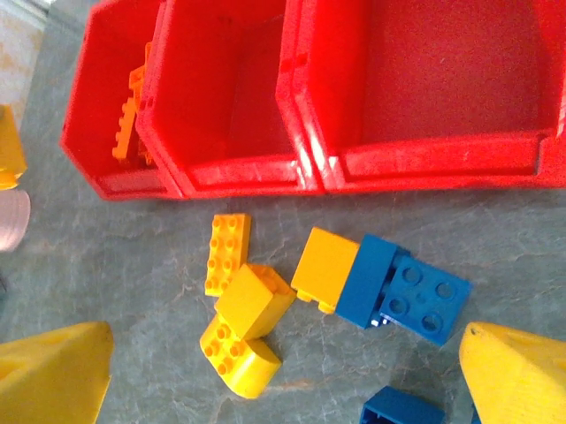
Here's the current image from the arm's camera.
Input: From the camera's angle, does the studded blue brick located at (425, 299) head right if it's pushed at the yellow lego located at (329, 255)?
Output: no
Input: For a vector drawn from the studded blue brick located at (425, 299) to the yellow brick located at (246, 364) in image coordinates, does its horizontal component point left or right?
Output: left
